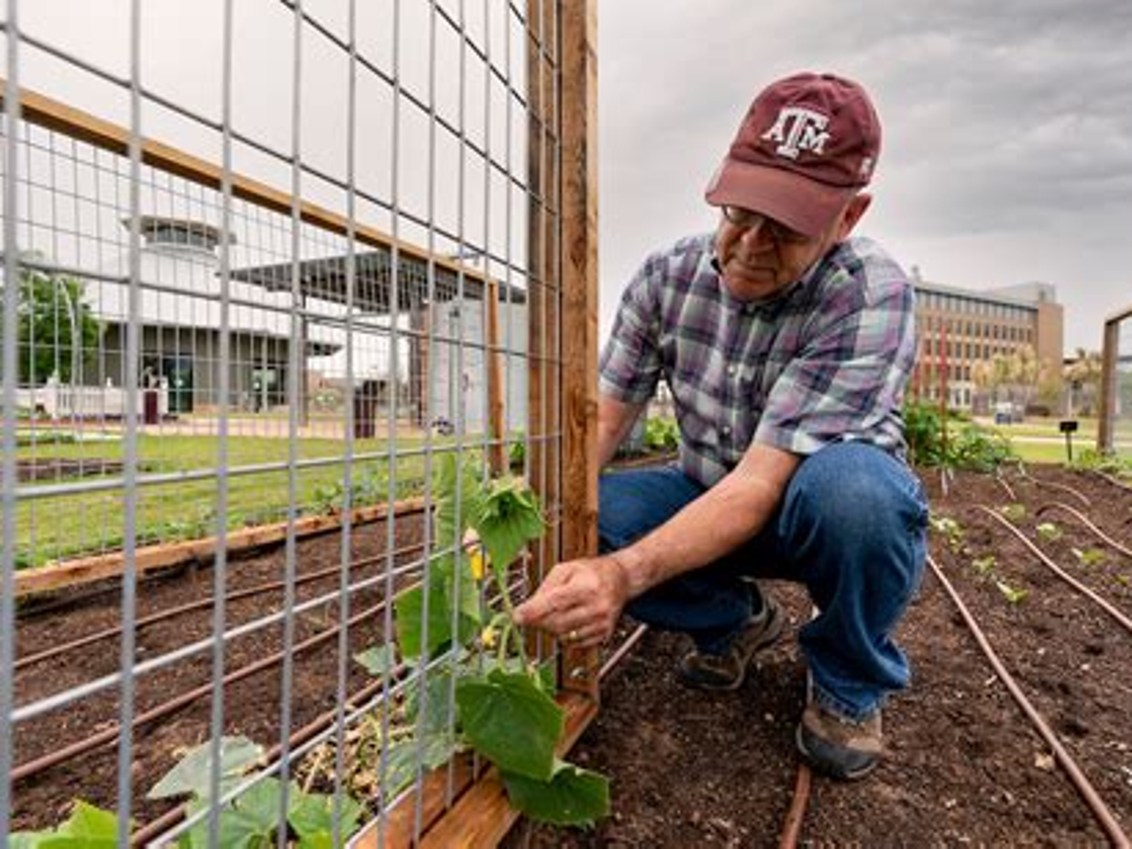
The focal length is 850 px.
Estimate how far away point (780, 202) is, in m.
1.09
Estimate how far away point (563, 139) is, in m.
1.12
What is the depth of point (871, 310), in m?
1.22
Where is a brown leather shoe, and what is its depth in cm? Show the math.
Pixel: (736, 651)
Endpoints: (687, 684), (783, 610)
Span in pixels = √((783 - 687)² + (684 - 610)²) = 121 px
Actual span ≈ 19.5 cm
Depth = focal length · actual span / span in pixels = 850 · 19.5 / 121 = 137.0 cm
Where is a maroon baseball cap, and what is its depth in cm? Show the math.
Pixel: (800, 152)
Endpoints: (714, 205), (868, 97)
Span in pixels = √((868 - 714)² + (205 - 97)²) = 188 px
Actual span ≈ 24.5 cm
Depth = focal length · actual span / span in pixels = 850 · 24.5 / 188 = 110.8 cm
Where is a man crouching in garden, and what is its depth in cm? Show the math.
Pixel: (769, 428)
Endpoints: (797, 75), (802, 753)
Span in pixels = √((802 - 797)² + (753 - 75)²) = 678 px
Actual span ≈ 95.6 cm
Depth = focal length · actual span / span in pixels = 850 · 95.6 / 678 = 119.9 cm
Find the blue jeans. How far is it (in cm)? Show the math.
Pixel: (808, 547)
Endpoints: (601, 522), (915, 588)
Span in pixels = √((915 - 601)² + (588 - 522)²) = 321 px
Actual span ≈ 43.7 cm
Depth = focal length · actual span / span in pixels = 850 · 43.7 / 321 = 115.7 cm
